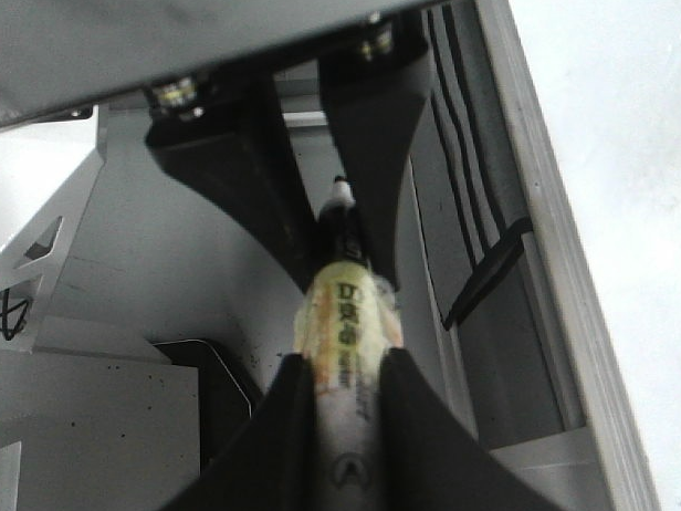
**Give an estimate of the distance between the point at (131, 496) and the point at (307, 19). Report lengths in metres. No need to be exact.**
Roughly 0.68 metres.

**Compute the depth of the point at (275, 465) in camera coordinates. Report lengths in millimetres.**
Roughly 74 millimetres.

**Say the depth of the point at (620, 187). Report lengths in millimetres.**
Roughly 260 millimetres.

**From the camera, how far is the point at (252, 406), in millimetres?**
Roughly 927 millimetres.

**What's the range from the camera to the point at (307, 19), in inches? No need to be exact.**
Roughly 3 inches.

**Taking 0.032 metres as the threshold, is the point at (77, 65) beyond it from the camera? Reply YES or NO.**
YES.

